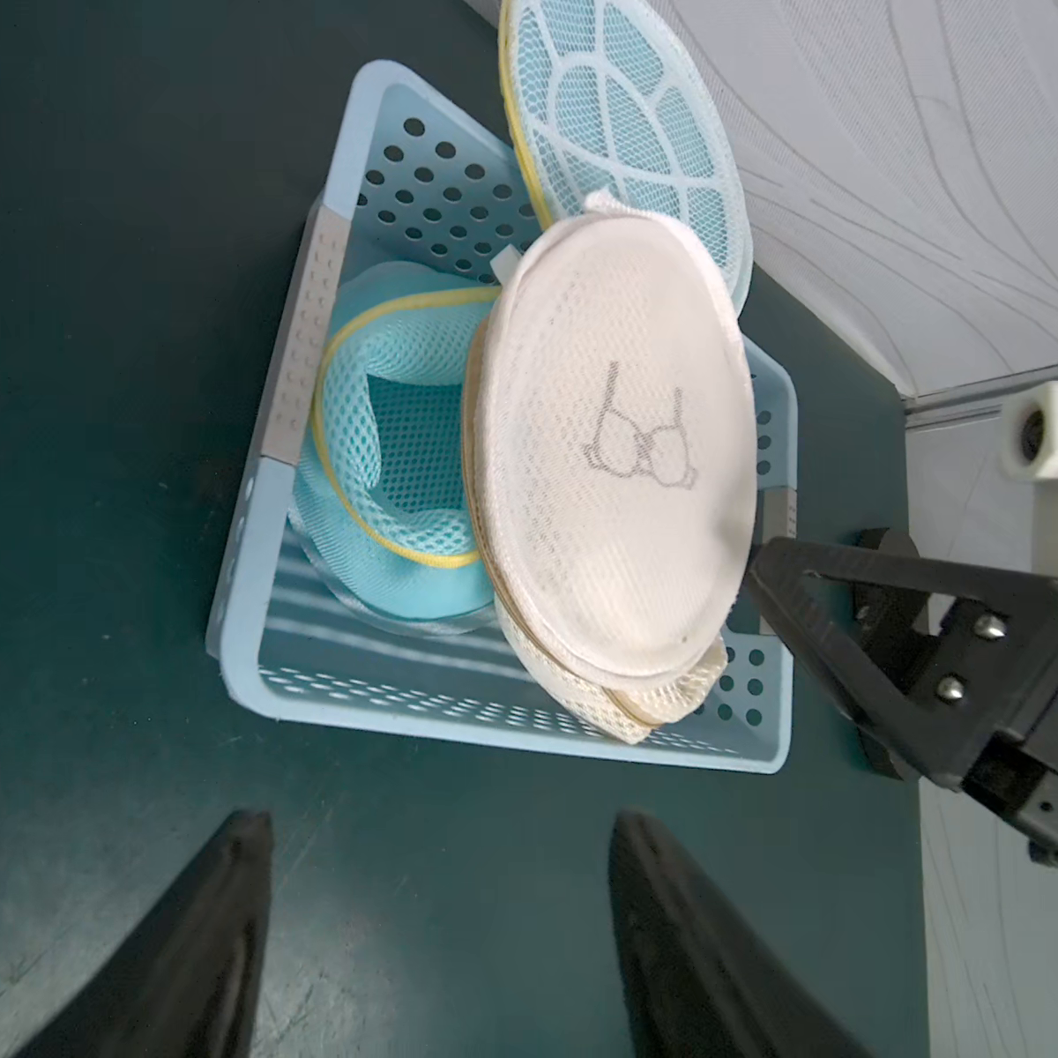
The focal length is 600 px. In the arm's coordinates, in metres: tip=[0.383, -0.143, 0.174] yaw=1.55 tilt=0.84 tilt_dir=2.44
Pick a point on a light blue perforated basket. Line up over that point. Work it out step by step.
Light blue perforated basket: at (314, 641)
Going straight down, the gripper lands at: (197, 711)
Error right in the image ≈ 0.046 m
Error up in the image ≈ 0.023 m
Image right, in the arm's axes = (cos(yaw), sin(yaw)) = (cos(1.55), sin(1.55)) = (0.021, 1.000)
Image up, in the arm's axes = (-sin(yaw), cos(yaw)) = (-1.000, 0.021)
Move = error right * image right + error up * image up = 0.046 * (0.021, 1.000) + 0.023 * (-1.000, 0.021) = (-0.022, 0.046) m
New position = tip + move = (0.383, -0.143) + (-0.022, 0.046) = (0.361, -0.097) m
Length of the move = sqrt((-0.022)^2 + 0.046^2) = 0.051 m
Lined up already (within 0.02 m)? 0.051 >= 0.02, so no
